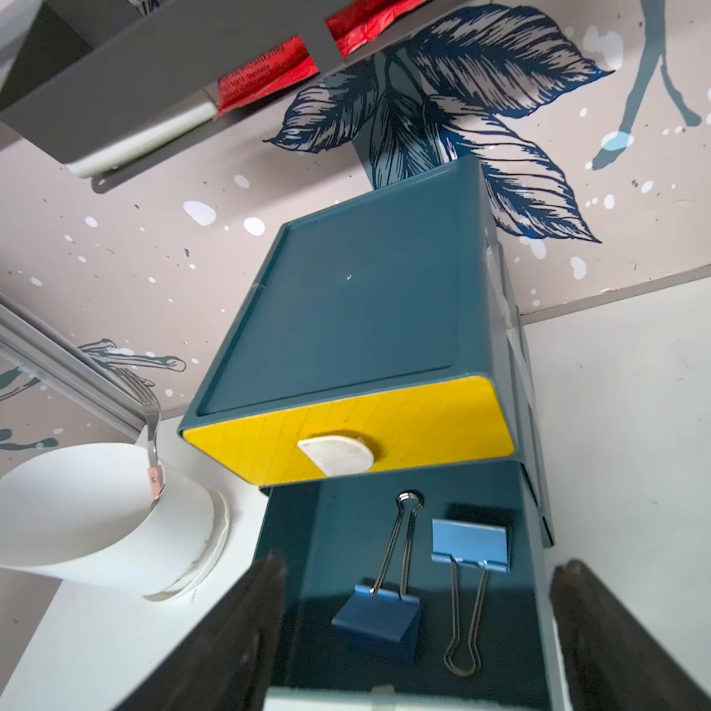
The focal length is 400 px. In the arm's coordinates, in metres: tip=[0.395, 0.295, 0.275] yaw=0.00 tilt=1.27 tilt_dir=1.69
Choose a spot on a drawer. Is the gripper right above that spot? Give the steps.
Drawer: at (326, 527)
Going straight down, the gripper lands at: (537, 694)
Gap right in the picture ≈ -0.144 m
Gap up in the picture ≈ 0.103 m
Picture right, in the arm's axes = (cos(yaw), sin(yaw)) = (cos(0.00), sin(0.00)) = (1.000, 0.000)
Picture up, in the arm's axes = (-sin(yaw), cos(yaw)) = (0.000, 1.000)
Move = gap right * picture right + gap up * picture up = -0.144 * (1.000, 0.000) + 0.103 * (0.000, 1.000) = (-0.144, 0.103) m
New position = tip + move = (0.395, 0.295) + (-0.144, 0.103) = (0.251, 0.398) m
Distance to move = sqrt((-0.144)^2 + 0.103^2) = 0.177 m
Lined up (within 0.02 m)? 0.177 >= 0.02, so no
